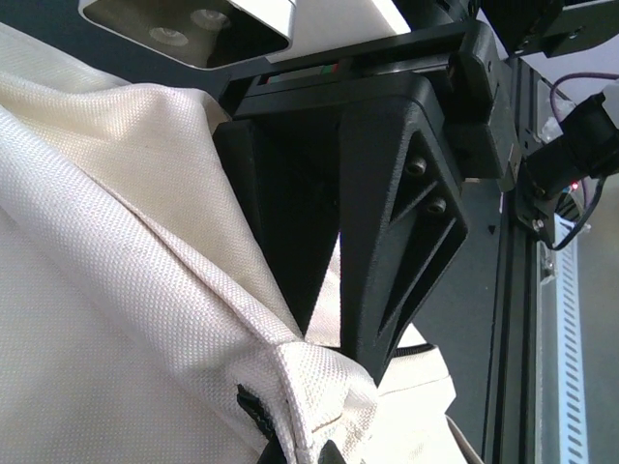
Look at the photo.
<question>Is the point at [141, 280] nearer to the camera than the point at [508, 405], or the other way round? Reply in plain English.</question>
<answer>Of the point at [508, 405] and the point at [141, 280], the lower depth value goes to the point at [141, 280].</answer>
<question>distance from the point at [508, 405] to the point at [380, 109] (m)? Round it. Reply in plain English.</question>
<answer>Between the point at [508, 405] and the point at [380, 109], the distance is 0.37 m.</answer>
<question>does the point at [380, 109] sit closer to the lens than the point at [254, 145] does
(Y/N)</question>
<answer>Y</answer>
